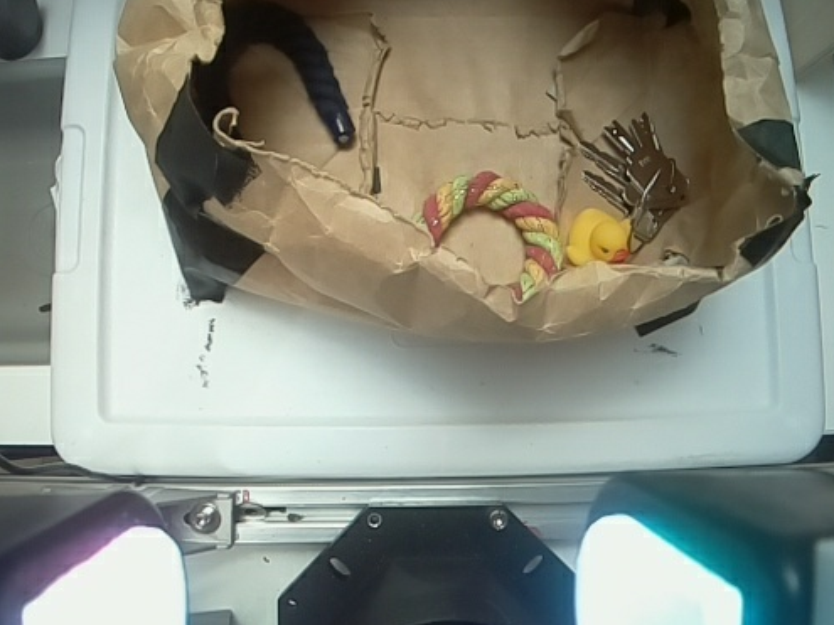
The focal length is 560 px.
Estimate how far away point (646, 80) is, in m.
0.300
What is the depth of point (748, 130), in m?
0.192
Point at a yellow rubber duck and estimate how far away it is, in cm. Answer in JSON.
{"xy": [598, 236], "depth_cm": 27.7}
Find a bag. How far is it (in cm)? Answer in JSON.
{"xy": [486, 42], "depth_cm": 30.9}
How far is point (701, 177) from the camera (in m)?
0.283
